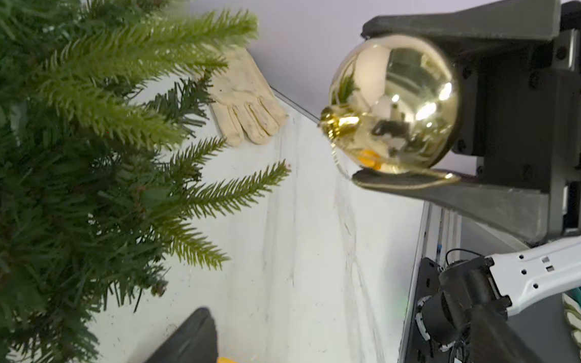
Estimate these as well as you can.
(1) Out of point x=575, y=346 and point x=523, y=286, which one is the farther away?
Solution: point x=575, y=346
(2) Out of point x=294, y=221 and point x=273, y=300, which one is the farther away?
Solution: point x=294, y=221
(3) Out of point x=511, y=342 and point x=103, y=89, which one is the farther away?
Solution: point x=103, y=89
(4) Point x=575, y=346 to point x=355, y=93, how far? Use mm. Number only.
Solution: 783
(5) please estimate depth for point x=355, y=93
Use mm. Number only.
Solution: 123
(6) How far is point x=294, y=221 away from point x=523, y=286? Use mm. Number only.
Solution: 327
(7) Please determine how far apart point x=511, y=342 and point x=273, y=300 are. Use mm. Number only.
Solution: 427
